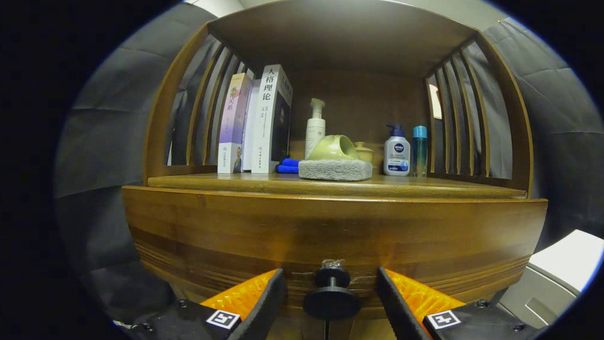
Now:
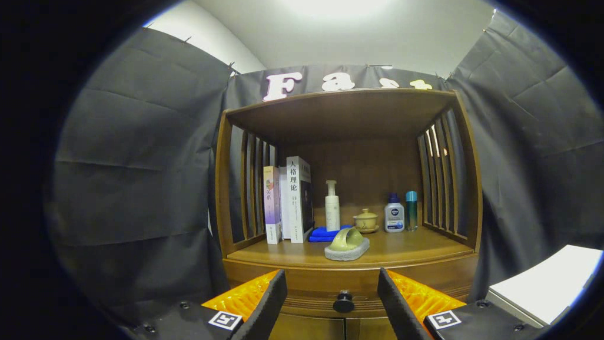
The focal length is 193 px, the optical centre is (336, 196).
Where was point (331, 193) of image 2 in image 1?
[316, 116]
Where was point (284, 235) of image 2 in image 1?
[244, 165]
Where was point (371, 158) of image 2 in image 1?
[368, 91]
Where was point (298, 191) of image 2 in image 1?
[272, 103]
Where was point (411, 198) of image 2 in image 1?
[420, 134]
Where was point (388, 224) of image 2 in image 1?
[389, 163]
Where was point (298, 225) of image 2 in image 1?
[264, 147]
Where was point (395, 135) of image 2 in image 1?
[400, 70]
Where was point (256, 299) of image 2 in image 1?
on the gripper
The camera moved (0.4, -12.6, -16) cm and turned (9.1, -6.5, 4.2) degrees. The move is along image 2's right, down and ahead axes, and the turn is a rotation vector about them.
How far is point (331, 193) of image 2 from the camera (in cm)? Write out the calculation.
In image 1: (316, 116)
Lens distortion: too large to triangulate
Estimated depth ≈ 59.4 cm
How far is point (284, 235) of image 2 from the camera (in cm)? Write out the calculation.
In image 1: (244, 165)
Lens distortion: too large to triangulate
Estimated depth ≈ 53.4 cm
